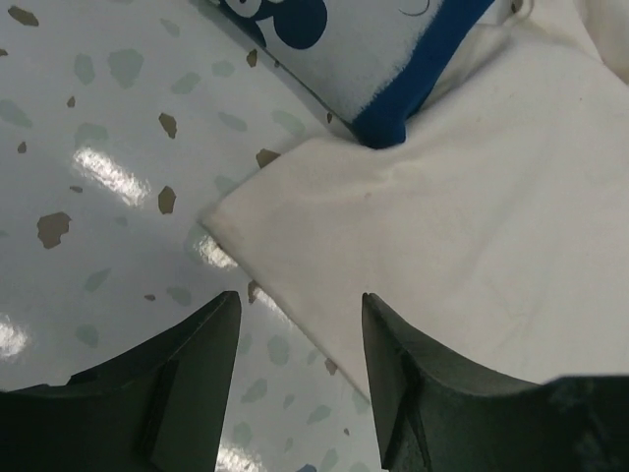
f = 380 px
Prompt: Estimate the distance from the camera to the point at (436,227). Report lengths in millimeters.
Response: About 264 millimetres from the camera.

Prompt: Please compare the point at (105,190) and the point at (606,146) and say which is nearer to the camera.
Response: The point at (105,190), by the look of it.

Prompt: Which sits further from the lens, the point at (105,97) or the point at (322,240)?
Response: The point at (322,240), I'd say.

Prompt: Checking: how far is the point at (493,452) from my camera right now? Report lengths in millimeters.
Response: Around 47 millimetres.

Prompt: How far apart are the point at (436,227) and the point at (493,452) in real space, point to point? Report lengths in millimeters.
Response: Roughly 228 millimetres in a straight line.

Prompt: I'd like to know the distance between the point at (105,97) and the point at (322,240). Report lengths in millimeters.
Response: About 133 millimetres.

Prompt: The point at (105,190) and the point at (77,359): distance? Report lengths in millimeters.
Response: Roughly 80 millimetres.

